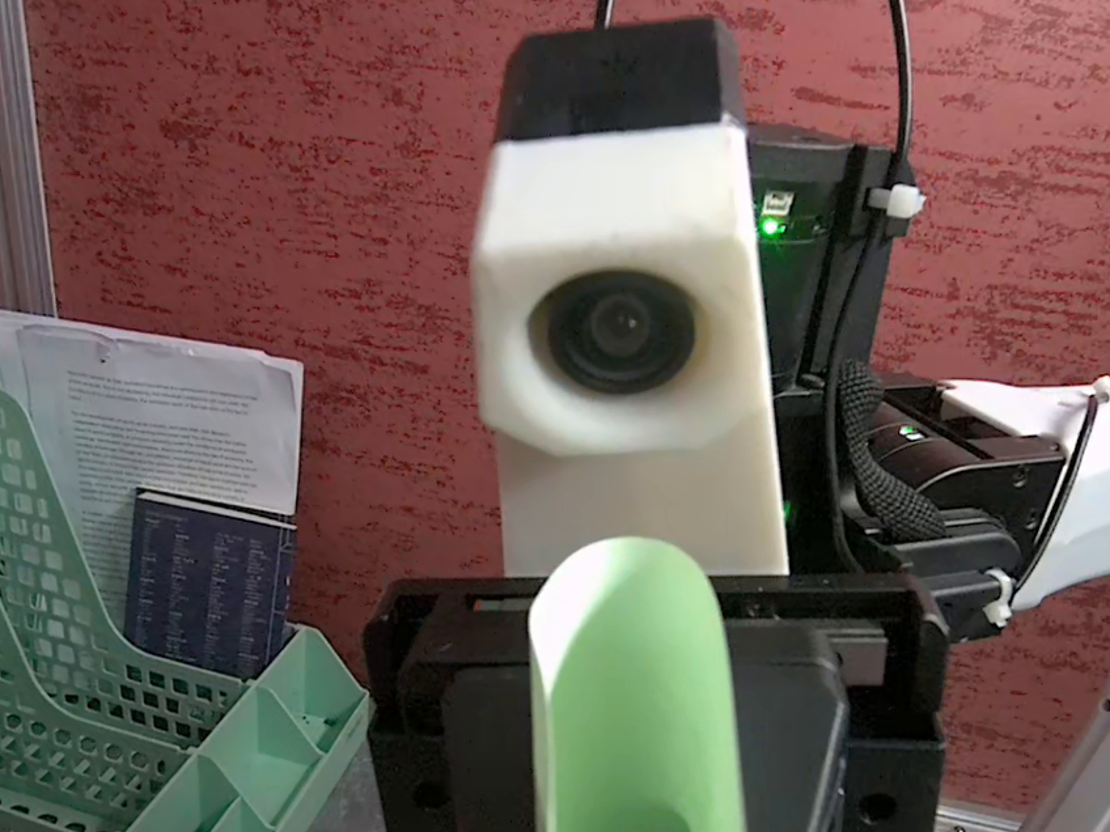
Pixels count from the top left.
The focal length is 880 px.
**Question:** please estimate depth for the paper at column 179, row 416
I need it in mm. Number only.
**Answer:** 701

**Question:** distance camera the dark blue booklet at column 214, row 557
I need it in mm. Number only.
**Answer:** 709

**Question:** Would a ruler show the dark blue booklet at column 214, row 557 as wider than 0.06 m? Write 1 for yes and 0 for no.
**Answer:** 1

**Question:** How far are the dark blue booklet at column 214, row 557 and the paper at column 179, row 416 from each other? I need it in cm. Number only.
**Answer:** 10.8

